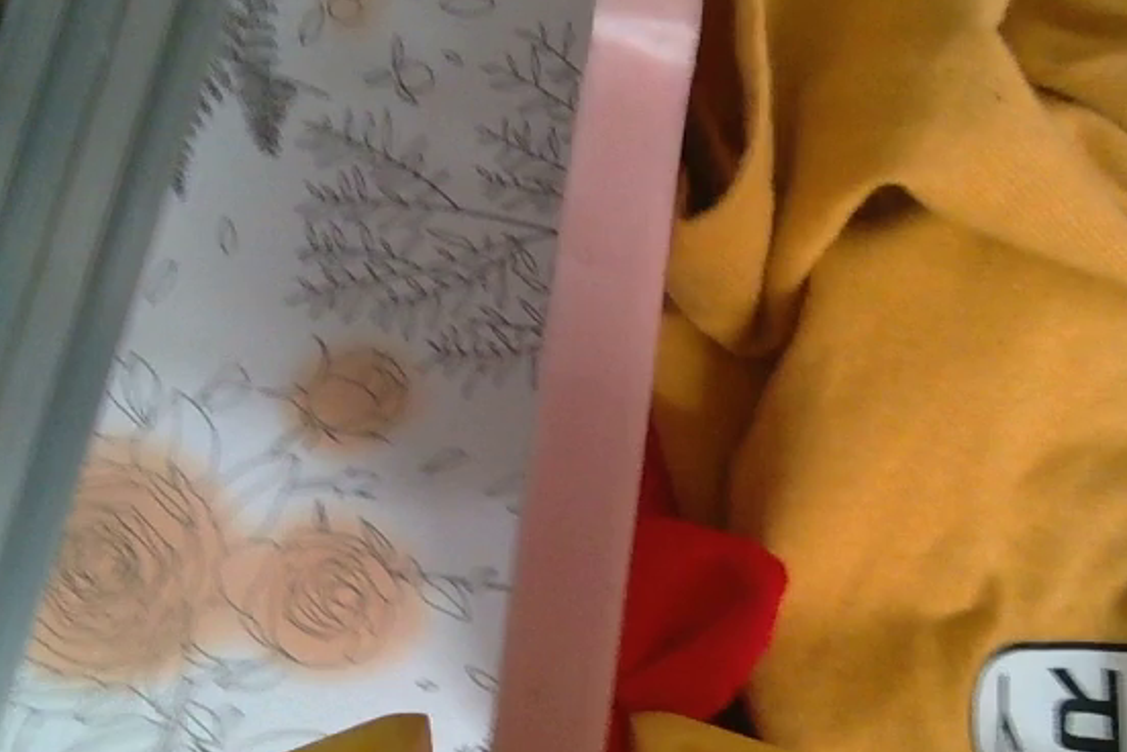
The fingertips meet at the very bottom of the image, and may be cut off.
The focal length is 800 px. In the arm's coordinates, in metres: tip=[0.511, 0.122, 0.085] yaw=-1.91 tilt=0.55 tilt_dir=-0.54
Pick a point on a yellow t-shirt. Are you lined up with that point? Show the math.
Yellow t-shirt: pixel (915, 436)
Going straight down, the gripper lands at: (528, 748)
Offset right in the picture: about 0.067 m
Offset up in the picture: about 0.039 m
Picture right, in the arm's axes = (cos(yaw), sin(yaw)) = (cos(-1.91), sin(-1.91)) = (-0.333, -0.943)
Picture up, in the arm's axes = (-sin(yaw), cos(yaw)) = (0.943, -0.333)
Move = offset right * picture right + offset up * picture up = 0.067 * (-0.333, -0.943) + 0.039 * (0.943, -0.333) = (0.014, -0.076) m
Target = tip + move = (0.511, 0.122) + (0.014, -0.076) = (0.525, 0.046) m
Distance to move = sqrt(0.014^2 + (-0.076)^2) = 0.077 m
Lined up (within 0.02 m)? 0.077 >= 0.02, so no
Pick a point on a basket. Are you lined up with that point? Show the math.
Basket: pixel (609, 272)
Going straight down, the gripper lands at: (528, 748)
Offset right in the picture: about 0.006 m
Offset up in the picture: about 0.051 m
Picture right, in the arm's axes = (cos(yaw), sin(yaw)) = (cos(-1.91), sin(-1.91)) = (-0.333, -0.943)
Picture up, in the arm's axes = (-sin(yaw), cos(yaw)) = (0.943, -0.333)
Move = offset right * picture right + offset up * picture up = 0.006 * (-0.333, -0.943) + 0.051 * (0.943, -0.333) = (0.046, -0.023) m
Target = tip + move = (0.511, 0.122) + (0.046, -0.023) = (0.557, 0.099) m
Distance to move = sqrt(0.046^2 + (-0.023)^2) = 0.051 m
Lined up (within 0.02 m)? 0.051 >= 0.02, so no
